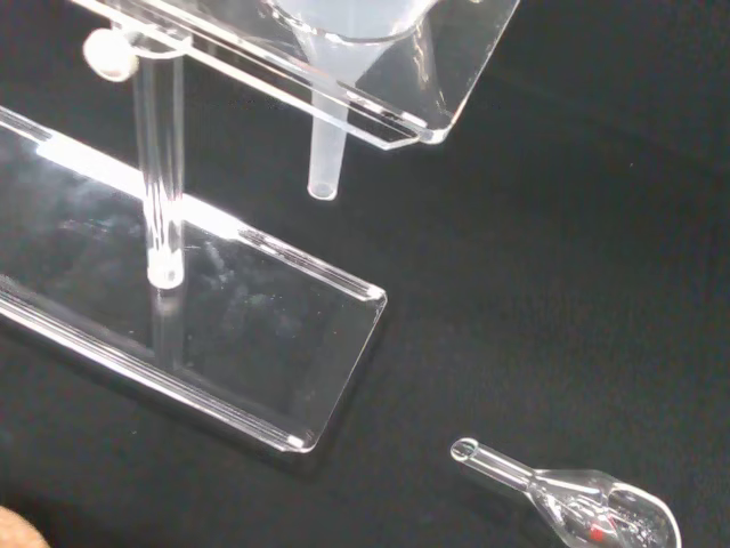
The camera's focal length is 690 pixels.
1. Is it the spot at column 88, row 252 or the spot at column 353, row 158 that's farther from the camera?
1) the spot at column 353, row 158
2) the spot at column 88, row 252
1)
2. Estimate the distance from the camera to the spot at column 691, row 369.
1) 69.5 centimetres
2) 38.9 centimetres
2)
3. What's the distance to the spot at column 593, row 254 from the camera position?
1) 24.5 centimetres
2) 14.3 centimetres
3) 71.9 centimetres
4) 42.0 centimetres
4)
